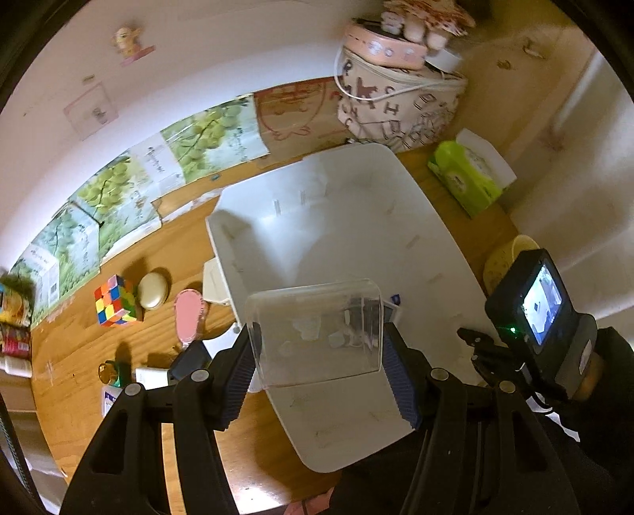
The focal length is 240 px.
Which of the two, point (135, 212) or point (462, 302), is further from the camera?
point (135, 212)

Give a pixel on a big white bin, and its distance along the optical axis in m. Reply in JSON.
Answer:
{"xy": [416, 222], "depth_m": 0.300}

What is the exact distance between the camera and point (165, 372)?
0.238m

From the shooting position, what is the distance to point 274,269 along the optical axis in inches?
12.41

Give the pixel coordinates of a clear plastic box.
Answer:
[317,333]

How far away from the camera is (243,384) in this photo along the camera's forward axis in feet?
0.275

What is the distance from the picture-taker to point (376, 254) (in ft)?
1.081

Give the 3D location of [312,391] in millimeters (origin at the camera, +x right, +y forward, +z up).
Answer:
(-6, 265, -151)

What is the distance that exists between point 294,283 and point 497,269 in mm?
304

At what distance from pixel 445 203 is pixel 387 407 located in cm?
34.3

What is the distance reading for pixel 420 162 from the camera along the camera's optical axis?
41.3 cm

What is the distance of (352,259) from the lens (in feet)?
1.070

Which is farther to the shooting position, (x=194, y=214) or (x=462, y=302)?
(x=194, y=214)

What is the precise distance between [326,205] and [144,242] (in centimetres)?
30.2

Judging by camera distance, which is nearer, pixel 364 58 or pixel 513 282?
pixel 513 282

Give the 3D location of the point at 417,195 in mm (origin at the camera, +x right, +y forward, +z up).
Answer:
(124, 276, 85)

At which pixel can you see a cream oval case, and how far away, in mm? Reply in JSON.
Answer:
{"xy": [153, 290], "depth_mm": 284}

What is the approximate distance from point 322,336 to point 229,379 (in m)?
0.042

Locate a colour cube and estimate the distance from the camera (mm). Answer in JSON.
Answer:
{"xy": [113, 301], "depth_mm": 237}

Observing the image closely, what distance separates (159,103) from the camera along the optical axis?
23.7cm

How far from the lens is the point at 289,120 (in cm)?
40.1
